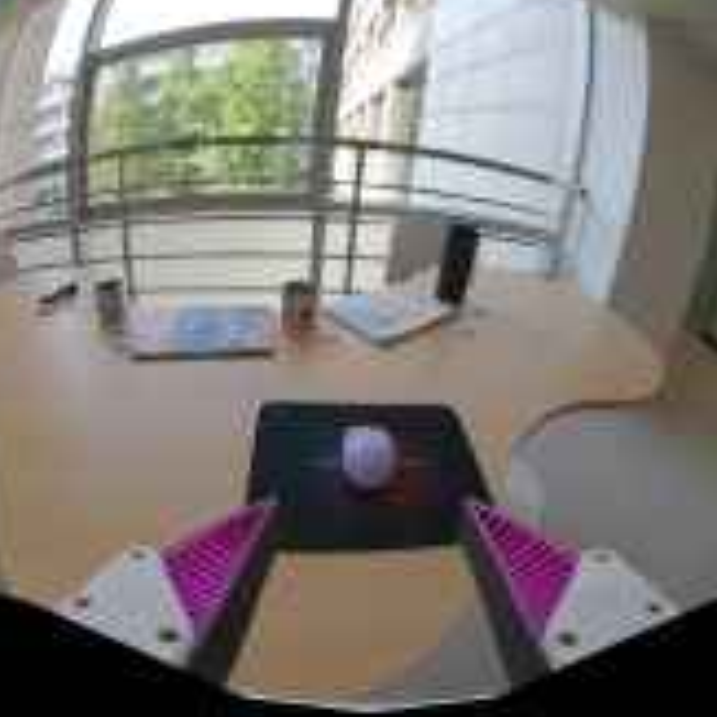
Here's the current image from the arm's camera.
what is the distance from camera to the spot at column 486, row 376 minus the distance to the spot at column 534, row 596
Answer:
Subtracting the depth of the spot at column 534, row 596 from that of the spot at column 486, row 376 gives 61.7 cm.
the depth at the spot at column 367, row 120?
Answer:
The spot at column 367, row 120 has a depth from the camera of 195.7 cm.
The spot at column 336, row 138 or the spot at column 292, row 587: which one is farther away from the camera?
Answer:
In terms of distance to the camera, between the spot at column 336, row 138 and the spot at column 292, row 587 the larger belongs to the spot at column 336, row 138.
